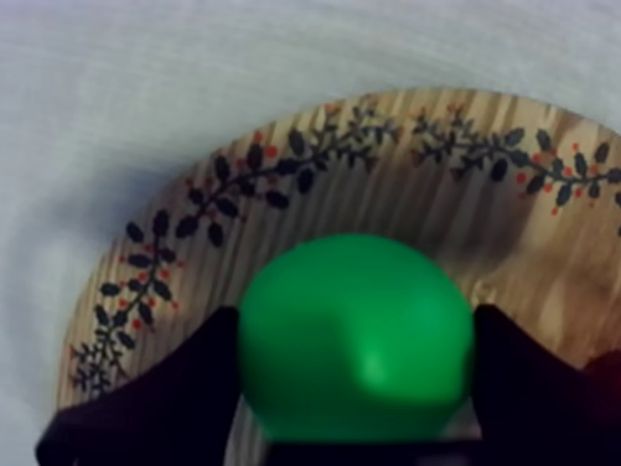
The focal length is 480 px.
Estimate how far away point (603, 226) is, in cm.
16.1
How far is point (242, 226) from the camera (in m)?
0.158
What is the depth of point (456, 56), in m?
0.161
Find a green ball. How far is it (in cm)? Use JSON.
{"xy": [355, 327], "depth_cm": 11.1}
